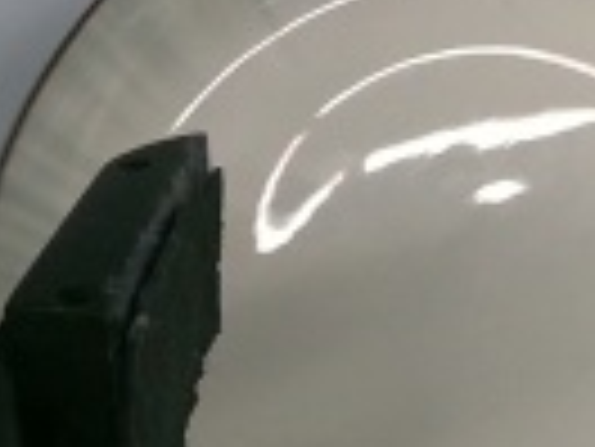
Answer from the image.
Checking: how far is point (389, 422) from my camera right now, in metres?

0.165 m

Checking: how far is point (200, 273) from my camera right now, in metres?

0.096 m

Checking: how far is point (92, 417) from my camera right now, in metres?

0.073 m

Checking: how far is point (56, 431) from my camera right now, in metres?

0.074 m

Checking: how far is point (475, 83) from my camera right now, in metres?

0.182 m

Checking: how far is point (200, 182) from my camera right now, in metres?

0.097 m

